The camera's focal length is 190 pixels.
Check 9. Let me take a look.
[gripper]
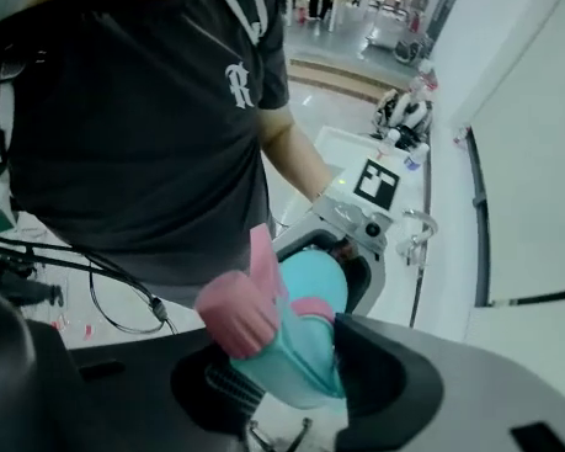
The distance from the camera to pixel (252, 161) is 0.30 m.
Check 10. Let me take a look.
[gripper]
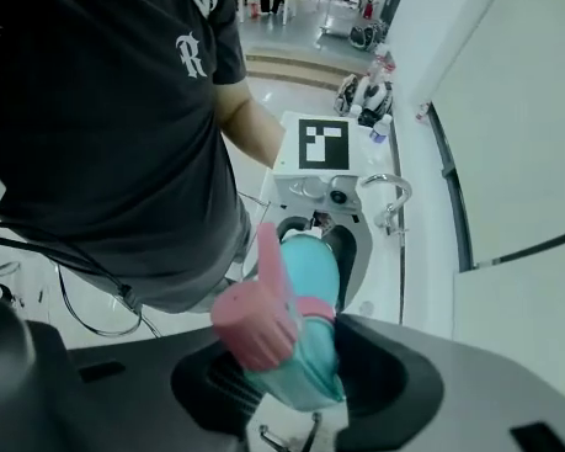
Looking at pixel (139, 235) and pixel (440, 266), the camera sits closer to pixel (139, 235).
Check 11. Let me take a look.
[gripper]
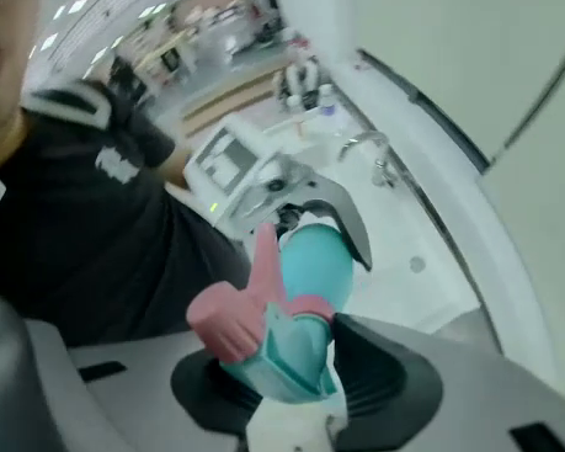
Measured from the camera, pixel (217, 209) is 0.18 m away.
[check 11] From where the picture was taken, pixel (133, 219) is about 0.21 m away.
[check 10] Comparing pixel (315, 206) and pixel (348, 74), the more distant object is pixel (348, 74).
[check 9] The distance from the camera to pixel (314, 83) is 2.22 m.
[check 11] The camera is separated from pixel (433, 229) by 0.47 m.
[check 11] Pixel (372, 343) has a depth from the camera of 0.07 m.
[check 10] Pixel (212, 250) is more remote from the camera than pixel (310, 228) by 0.15 m.
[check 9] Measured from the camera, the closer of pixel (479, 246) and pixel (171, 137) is pixel (171, 137).
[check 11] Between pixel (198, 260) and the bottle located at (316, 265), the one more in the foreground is the bottle located at (316, 265).
